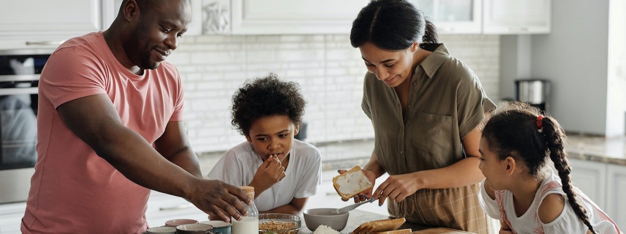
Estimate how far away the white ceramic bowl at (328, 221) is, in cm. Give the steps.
Edges: (303, 218), (348, 218)
Real size: about 13.2 cm
Apparent size = 348 - 303 = 45 px
Focal length: about 660 px
Depth = focal length * real size / apparent size = 660 * 13.2 / 45 = 193.6 cm
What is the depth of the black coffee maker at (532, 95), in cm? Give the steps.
Edges: (515, 94), (550, 94)
Real size: about 23.9 cm
Apparent size = 550 - 515 = 35 px
Depth = focal length * real size / apparent size = 660 * 23.9 / 35 = 450.7 cm
